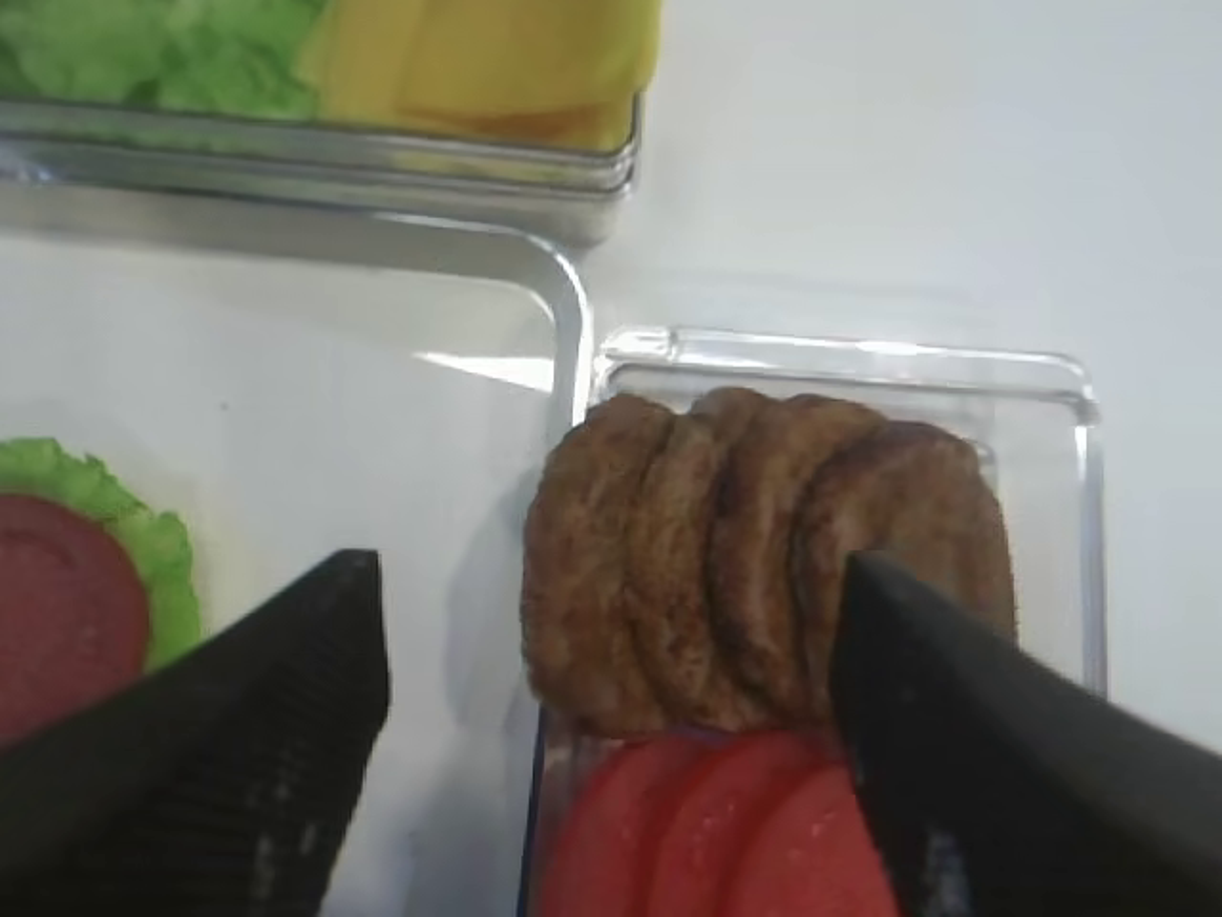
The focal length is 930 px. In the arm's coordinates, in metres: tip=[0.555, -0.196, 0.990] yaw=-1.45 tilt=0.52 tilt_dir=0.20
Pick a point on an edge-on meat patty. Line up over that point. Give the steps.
Edge-on meat patty: pixel (579, 654)
Going straight down, the gripper lands at: (630, 594)
Gap right in the picture ≈ -0.011 m
Gap up in the picture ≈ -0.013 m
Picture right, in the arm's axes = (cos(yaw), sin(yaw)) = (cos(-1.45), sin(-1.45)) = (0.121, -0.993)
Picture up, in the arm's axes = (-sin(yaw), cos(yaw)) = (0.993, 0.121)
Move = gap right · picture right + gap up · picture up = -0.011 · (0.121, -0.993) + (-0.013) · (0.993, 0.121) = (-0.014, 0.009) m
New position = tip + move = (0.555, -0.196) + (-0.014, 0.009) = (0.541, -0.187) m
Length of the move = √((-0.014)² + 0.009²) = 0.017 m
Already lined up (within 0.02 m)? 0.017 < 0.02, so yes
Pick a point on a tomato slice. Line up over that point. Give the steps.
Tomato slice: pixel (808, 860)
Going straight down, the gripper lands at: (630, 594)
Gap right in the picture ≈ 0.045 m
Gap up in the picture ≈ -0.068 m
Picture right, in the arm's axes = (cos(yaw), sin(yaw)) = (cos(-1.45), sin(-1.45)) = (0.121, -0.993)
Picture up, in the arm's axes = (-sin(yaw), cos(yaw)) = (0.993, 0.121)
Move = gap right · picture right + gap up · picture up = 0.045 · (0.121, -0.993) + (-0.068) · (0.993, 0.121) = (-0.062, -0.053) m
New position = tip + move = (0.555, -0.196) + (-0.062, -0.053) = (0.493, -0.249) m
Length of the move = √((-0.062)² + (-0.053)²) = 0.082 m
Already lined up (within 0.02 m)? 0.082 ≥ 0.02, so no
